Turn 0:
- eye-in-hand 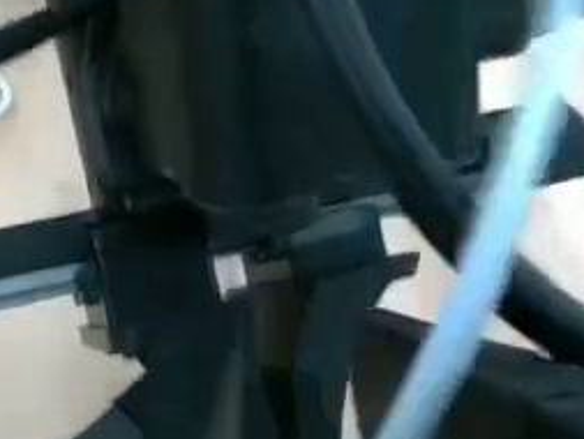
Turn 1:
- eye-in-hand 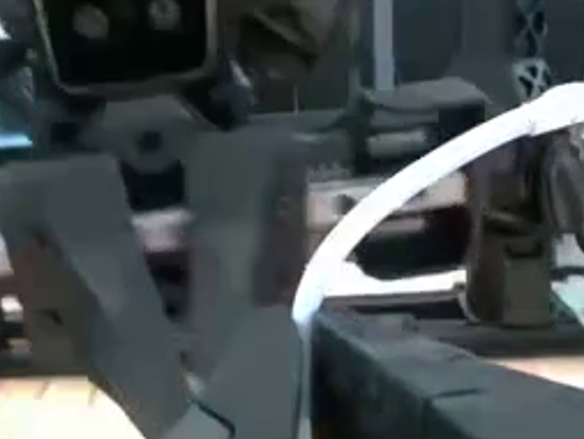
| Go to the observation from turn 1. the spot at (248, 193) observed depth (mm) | 205 |
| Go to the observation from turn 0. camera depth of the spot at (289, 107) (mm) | 105 |
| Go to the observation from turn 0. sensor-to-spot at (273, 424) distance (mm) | 179 |
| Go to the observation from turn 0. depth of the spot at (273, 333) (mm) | 185 |
